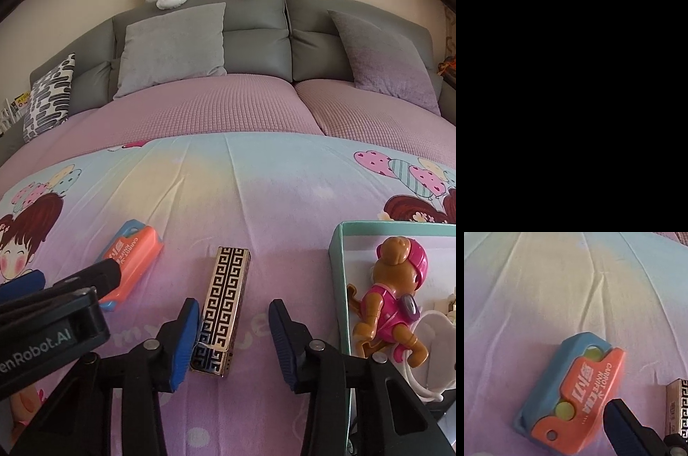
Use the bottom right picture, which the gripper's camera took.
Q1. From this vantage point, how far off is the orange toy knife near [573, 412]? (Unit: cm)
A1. approximately 12.6 centimetres

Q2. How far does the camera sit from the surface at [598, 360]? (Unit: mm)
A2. approximately 142 millimetres

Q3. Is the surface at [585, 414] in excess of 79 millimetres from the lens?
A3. yes

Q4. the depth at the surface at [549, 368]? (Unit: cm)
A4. approximately 13.8 centimetres

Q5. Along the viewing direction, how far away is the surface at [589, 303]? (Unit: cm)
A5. approximately 18.3 centimetres

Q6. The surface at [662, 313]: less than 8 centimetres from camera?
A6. no

